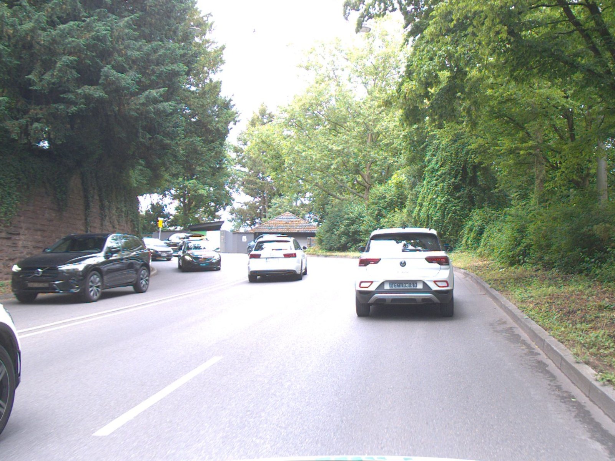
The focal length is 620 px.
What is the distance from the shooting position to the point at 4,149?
18320mm

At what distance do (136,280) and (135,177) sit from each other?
30.2 ft

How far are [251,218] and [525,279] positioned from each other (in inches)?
2276

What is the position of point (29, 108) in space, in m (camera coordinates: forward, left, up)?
(17.19, 7.56, 3.18)

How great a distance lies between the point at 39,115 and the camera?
16.9 metres

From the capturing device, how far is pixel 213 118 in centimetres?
2816

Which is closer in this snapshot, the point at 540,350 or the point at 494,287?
the point at 540,350

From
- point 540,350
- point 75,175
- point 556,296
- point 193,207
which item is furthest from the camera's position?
point 193,207

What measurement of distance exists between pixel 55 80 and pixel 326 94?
28.8 m

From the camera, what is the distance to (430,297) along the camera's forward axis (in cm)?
1005

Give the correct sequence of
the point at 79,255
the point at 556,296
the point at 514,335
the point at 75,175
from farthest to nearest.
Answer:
the point at 75,175, the point at 79,255, the point at 556,296, the point at 514,335

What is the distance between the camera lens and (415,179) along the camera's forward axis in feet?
109

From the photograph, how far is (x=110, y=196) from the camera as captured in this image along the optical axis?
80.2ft

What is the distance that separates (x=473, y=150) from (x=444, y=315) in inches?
746

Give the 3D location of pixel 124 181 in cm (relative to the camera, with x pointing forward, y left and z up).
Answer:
(2429, 708, 183)

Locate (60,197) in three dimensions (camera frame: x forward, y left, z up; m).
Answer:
(20.51, 8.02, 1.02)

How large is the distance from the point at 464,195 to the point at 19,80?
19.6m

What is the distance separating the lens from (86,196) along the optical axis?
73.4 feet

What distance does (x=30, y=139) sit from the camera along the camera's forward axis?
17.0m

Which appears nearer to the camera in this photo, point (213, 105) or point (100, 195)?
point (100, 195)

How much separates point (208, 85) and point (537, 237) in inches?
609

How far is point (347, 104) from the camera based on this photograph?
42.1m

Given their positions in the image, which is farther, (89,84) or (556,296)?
(89,84)
